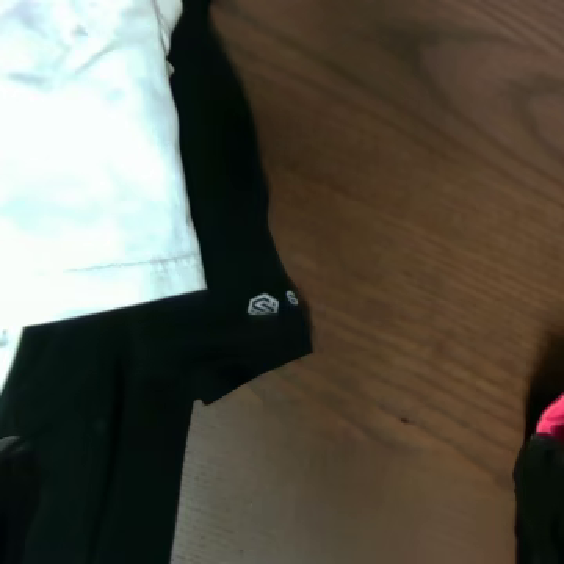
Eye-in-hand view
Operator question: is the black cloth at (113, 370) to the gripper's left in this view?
yes
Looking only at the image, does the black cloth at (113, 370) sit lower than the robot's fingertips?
no
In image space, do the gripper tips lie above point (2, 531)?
yes
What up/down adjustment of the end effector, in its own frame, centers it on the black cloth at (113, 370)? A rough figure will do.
10 centimetres down
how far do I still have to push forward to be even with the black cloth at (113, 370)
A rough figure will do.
about 16 centimetres
